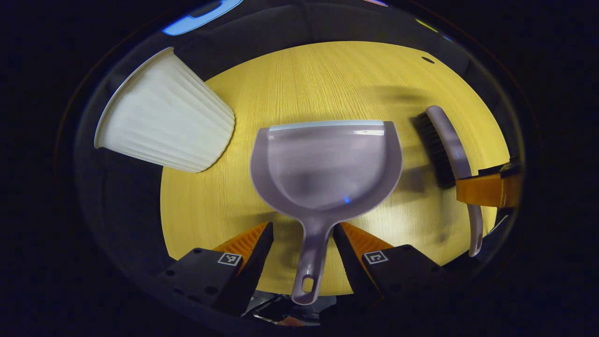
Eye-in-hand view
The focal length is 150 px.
The distance from the camera to the dustpan at pixel column 326, row 166 is 7.0 in.
Measured in 3D, the distance from the dustpan at pixel column 326, row 166 to the surface at column 326, row 144 is 1.2 in.
Measured in 3D, the distance from the surface at column 353, row 251 to the surface at column 207, row 174 is 10.3 in.
Seen from the camera, the surface at column 353, row 251 lies at a depth of 3.4 in.
